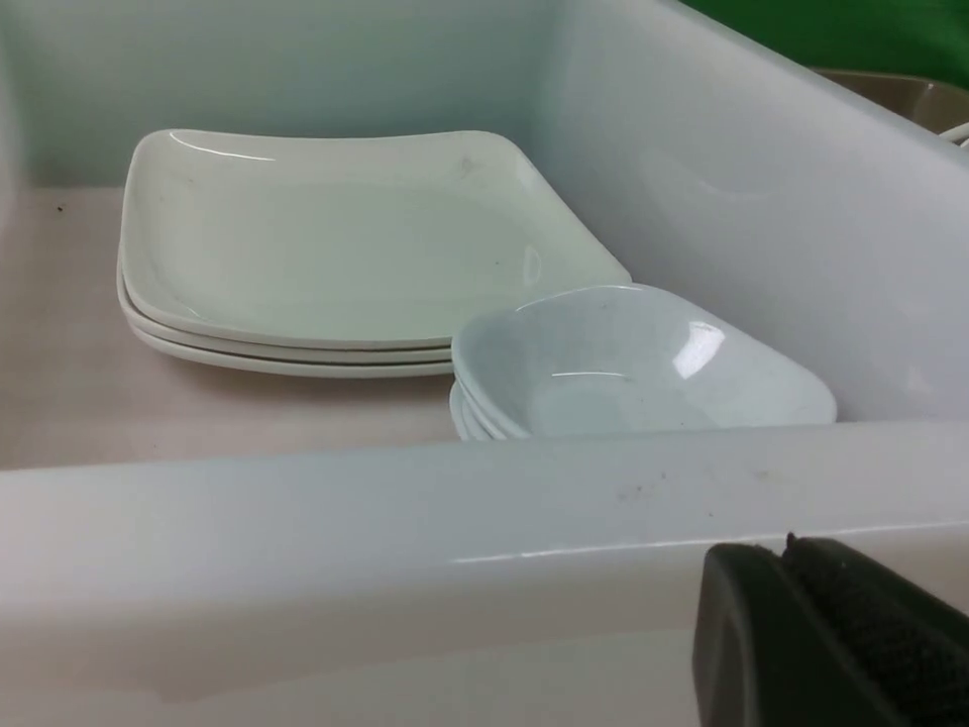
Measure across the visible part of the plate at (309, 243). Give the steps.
Real size ≈ 23.6 cm
Edges: (121, 239), (598, 241)
Size in pixels = √((598 - 121)² + (241 - 239)²) = 477 px
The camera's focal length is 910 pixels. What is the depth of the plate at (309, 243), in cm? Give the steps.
Distance = focal length · real size / size in pixels = 910 · 23.6 / 477 = 45.0 cm
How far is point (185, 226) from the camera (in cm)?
48.1
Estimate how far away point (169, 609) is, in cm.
12.6
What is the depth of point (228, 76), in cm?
54.4
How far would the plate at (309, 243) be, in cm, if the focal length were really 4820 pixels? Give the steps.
Distance = focal length · real size / size in pixels = 4820 · 23.6 / 477 = 238.5 cm
